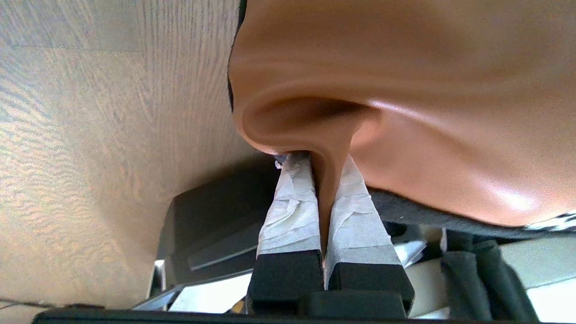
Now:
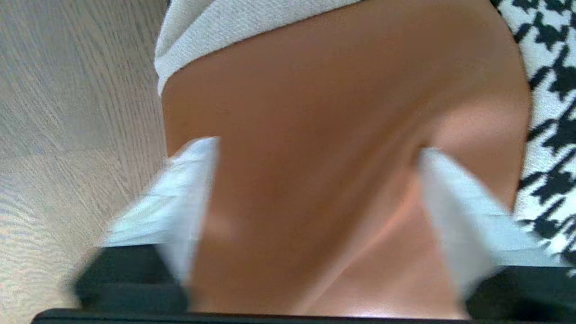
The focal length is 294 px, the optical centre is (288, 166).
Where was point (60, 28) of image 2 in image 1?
out of view
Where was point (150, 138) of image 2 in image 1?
[182, 49]
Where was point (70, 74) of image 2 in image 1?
out of view
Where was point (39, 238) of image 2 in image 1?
[47, 139]
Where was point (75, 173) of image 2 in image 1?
[97, 74]
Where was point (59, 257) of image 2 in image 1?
[66, 161]
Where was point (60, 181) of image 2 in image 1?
[80, 81]
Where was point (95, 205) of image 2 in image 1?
[112, 113]
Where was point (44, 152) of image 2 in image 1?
[68, 47]
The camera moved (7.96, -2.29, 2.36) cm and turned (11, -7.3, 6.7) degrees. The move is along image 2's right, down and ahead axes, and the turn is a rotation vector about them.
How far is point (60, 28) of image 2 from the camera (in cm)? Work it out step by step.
Match in image 1: out of view, so can't triangulate
Depth by eye ~ 27.9 cm
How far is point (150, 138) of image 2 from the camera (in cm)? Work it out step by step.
Match in image 1: (182, 49)
Lens distortion: small
Without the rotation = (182, 49) rotated by (-11, 7.3, -6.7) degrees = (218, 123)
Parallax in x = 218 - 150 = 68 px
Pixels from centre = 218 - 288 = -70 px
Depth = (focal length * move right - pixels from centre * move ahead) / parallax = (294 * 7.96 - (-70) * 2.36) / 68 = (2340.24 - (-165.2)) / 68 = 2505.44 / 68 = 36.8 cm
